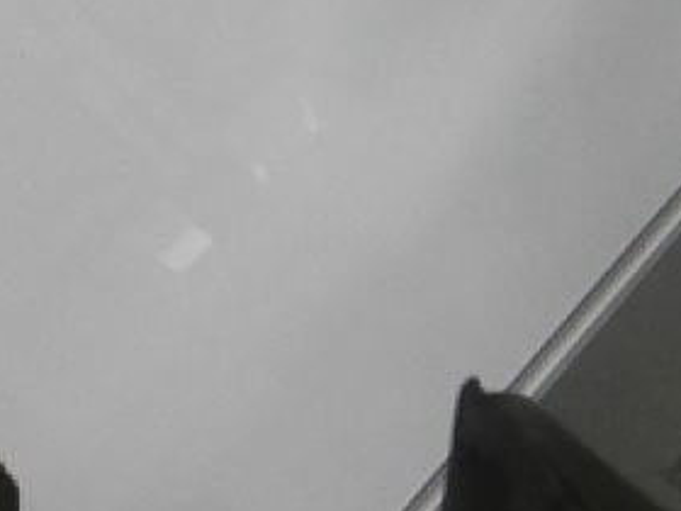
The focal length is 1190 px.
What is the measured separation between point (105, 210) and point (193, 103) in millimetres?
40

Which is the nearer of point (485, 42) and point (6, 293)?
point (6, 293)

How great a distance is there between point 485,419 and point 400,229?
0.958 feet

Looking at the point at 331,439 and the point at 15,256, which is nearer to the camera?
the point at 15,256

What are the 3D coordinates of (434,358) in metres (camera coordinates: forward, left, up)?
(0.433, -0.033, -0.037)

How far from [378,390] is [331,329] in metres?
0.04

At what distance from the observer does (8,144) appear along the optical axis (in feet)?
1.02

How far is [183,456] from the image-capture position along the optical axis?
0.38m

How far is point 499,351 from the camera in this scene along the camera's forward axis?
1.486 feet

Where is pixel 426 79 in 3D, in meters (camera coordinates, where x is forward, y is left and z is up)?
(0.390, -0.028, 0.057)

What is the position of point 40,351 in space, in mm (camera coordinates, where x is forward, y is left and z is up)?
(336, 86, -28)

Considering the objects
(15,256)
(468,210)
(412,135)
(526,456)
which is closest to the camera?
(526,456)

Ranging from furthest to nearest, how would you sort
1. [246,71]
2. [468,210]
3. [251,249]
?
[468,210] → [251,249] → [246,71]

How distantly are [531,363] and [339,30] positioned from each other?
16.8 centimetres

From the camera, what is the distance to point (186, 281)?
35.8 centimetres

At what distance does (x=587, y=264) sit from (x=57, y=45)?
0.24 metres

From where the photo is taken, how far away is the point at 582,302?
1.560 feet

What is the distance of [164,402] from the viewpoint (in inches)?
14.47

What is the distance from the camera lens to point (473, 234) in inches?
16.72

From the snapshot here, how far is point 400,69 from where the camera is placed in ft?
1.25

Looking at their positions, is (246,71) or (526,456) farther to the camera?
(246,71)

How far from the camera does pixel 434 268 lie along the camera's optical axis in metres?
0.42

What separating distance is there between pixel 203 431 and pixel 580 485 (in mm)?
291
